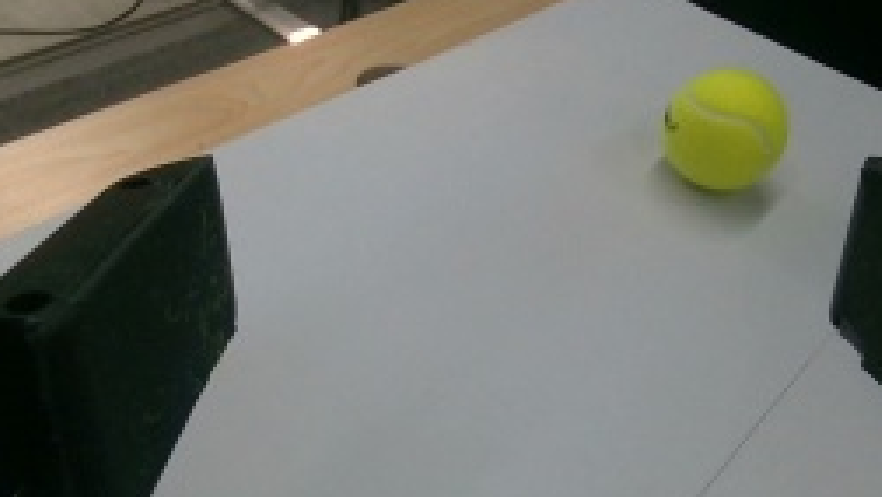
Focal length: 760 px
the tennis ball how wide
Answer in cm. No need to be exact.
=> 6 cm
Quick one: depth of the tennis ball in cm? No need to be exact.
=> 39 cm
